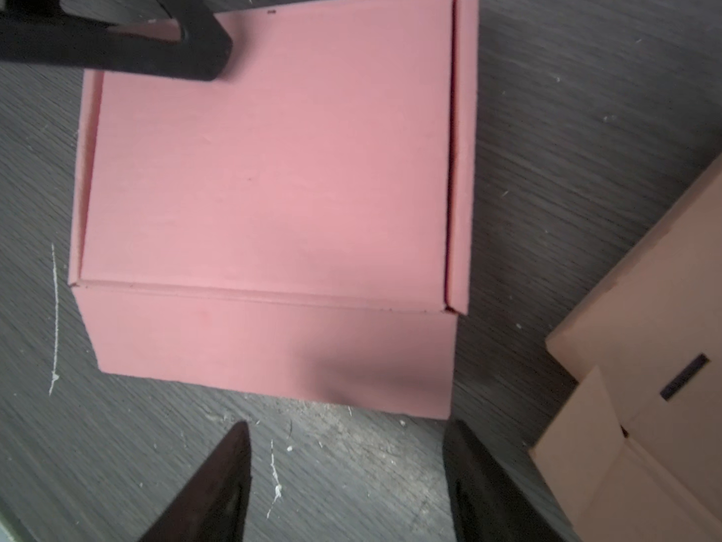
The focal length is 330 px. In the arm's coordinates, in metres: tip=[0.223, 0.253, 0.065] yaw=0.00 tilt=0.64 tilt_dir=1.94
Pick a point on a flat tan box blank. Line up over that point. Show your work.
Flat tan box blank: pixel (719, 332)
Going straight down, the gripper lands at: (364, 408)
Offset right in the image ≈ 0.124 m
Offset up in the image ≈ 0.024 m
Image right, in the arm's axes = (cos(yaw), sin(yaw)) = (cos(0.00), sin(0.00)) = (1.000, 0.000)
Image up, in the arm's axes = (-sin(yaw), cos(yaw)) = (0.000, 1.000)
Move = offset right × image right + offset up × image up = 0.124 × (1.000, 0.000) + 0.024 × (0.000, 1.000) = (0.124, 0.024) m
New position = tip + move = (0.223, 0.253) + (0.124, 0.024) = (0.347, 0.277) m
Length of the move = √(0.124² + 0.024²) = 0.126 m
Lined up before the move (within 0.02 m)? 0.126 ≥ 0.02, so no
